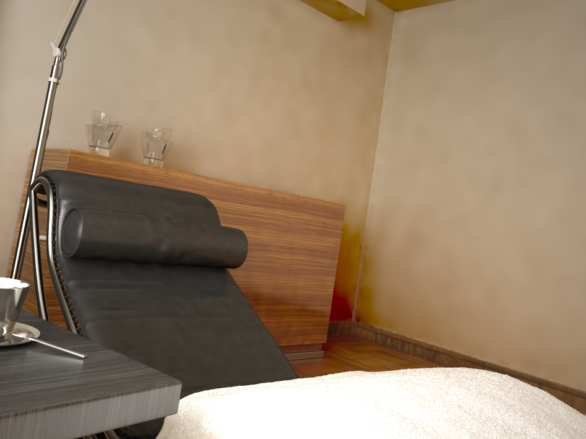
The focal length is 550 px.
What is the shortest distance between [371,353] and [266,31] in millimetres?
2131

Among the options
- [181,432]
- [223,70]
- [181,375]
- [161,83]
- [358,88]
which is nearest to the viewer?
[181,432]

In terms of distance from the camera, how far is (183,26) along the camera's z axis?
286 cm

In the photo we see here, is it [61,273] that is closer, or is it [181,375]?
[181,375]

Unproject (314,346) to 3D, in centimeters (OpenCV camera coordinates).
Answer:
(13, 73, 324)

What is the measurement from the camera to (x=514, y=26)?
345 centimetres

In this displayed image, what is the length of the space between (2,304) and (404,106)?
11.7ft

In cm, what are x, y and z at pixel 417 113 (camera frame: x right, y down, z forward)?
(90, -76, 391)

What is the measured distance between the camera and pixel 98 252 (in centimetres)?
143

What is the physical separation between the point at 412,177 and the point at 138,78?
205cm

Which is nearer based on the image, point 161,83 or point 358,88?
point 161,83

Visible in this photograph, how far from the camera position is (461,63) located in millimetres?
3697

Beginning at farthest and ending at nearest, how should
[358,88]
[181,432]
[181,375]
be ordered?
[358,88]
[181,375]
[181,432]

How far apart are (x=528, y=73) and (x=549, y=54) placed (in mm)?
160

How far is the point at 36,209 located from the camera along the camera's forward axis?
1616 millimetres

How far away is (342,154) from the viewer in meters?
3.86

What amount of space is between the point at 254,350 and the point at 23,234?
84 cm

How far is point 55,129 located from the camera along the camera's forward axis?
8.09 feet

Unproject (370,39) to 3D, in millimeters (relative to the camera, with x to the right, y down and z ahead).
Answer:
(573, -1334, 3957)

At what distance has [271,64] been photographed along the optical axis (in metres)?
3.32

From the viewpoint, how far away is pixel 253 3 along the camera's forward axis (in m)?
3.17

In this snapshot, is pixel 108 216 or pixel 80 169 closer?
pixel 108 216

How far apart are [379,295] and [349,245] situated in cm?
41
